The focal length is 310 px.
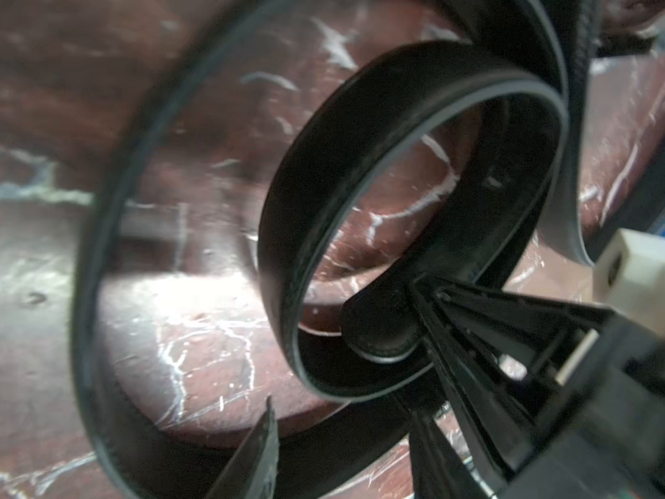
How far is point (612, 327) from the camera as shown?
107mm

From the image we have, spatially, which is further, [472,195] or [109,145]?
[472,195]

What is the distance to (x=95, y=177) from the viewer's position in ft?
0.285

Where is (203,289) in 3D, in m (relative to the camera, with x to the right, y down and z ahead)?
(-0.048, 0.014, 0.118)

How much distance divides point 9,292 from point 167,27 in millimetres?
80

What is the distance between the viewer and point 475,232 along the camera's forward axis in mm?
157

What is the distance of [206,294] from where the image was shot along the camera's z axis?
0.119 m

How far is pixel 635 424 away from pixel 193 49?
137 millimetres

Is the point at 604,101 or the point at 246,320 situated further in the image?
the point at 604,101

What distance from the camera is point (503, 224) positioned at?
0.496ft

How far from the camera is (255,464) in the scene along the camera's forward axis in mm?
73

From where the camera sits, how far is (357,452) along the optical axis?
0.620 ft

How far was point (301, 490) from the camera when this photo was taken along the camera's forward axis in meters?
0.169

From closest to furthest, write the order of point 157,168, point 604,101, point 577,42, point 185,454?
point 157,168, point 577,42, point 185,454, point 604,101

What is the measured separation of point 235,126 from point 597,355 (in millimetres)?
137

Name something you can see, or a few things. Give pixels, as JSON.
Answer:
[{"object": "belt", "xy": [299, 200]}]

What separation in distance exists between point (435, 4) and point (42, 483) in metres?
0.221

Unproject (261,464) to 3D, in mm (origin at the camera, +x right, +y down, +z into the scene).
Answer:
(-17, 48, 76)
